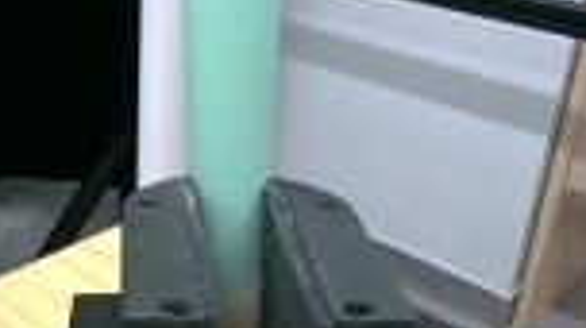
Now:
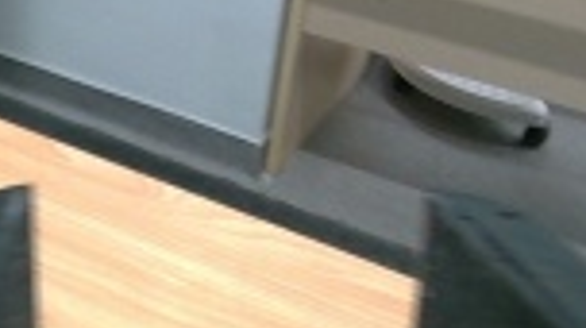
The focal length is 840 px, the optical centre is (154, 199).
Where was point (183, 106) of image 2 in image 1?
[427, 250]
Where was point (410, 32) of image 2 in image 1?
out of view
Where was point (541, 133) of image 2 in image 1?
out of view
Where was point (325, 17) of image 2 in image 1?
out of view
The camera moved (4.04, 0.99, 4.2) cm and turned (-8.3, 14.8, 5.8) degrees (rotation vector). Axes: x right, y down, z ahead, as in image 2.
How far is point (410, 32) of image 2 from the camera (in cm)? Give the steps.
Same point in image 1: out of view, so can't triangulate
Estimated depth ≈ 144.8 cm
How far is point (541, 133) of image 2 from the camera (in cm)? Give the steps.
Same point in image 1: out of view, so can't triangulate
Estimated depth ≈ 186.3 cm
